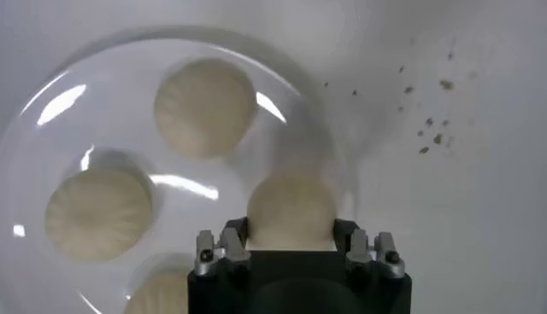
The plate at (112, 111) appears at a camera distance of 10.5 inches.
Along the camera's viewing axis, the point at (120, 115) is 10.6 inches out.
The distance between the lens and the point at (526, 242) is 12.6 inches.
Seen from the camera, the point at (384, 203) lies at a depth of 12.4 inches.
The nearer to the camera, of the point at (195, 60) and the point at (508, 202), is the point at (195, 60).
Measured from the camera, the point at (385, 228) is 12.5 inches away.
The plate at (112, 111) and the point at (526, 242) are 18.6 inches apart.
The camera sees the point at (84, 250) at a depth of 10.3 inches.
